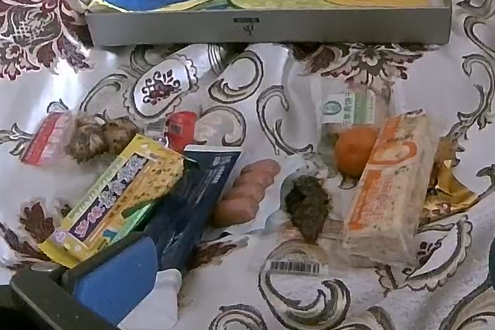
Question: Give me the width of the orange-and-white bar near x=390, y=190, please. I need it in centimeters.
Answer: 4.0

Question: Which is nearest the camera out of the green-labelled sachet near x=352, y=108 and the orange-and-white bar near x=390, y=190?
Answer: orange-and-white bar

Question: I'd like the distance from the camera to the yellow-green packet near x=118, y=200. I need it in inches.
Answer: 11.9

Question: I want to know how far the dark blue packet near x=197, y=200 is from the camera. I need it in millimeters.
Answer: 312

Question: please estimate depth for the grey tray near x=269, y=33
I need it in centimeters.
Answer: 45.6

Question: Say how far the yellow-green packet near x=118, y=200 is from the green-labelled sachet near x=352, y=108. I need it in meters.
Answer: 0.187

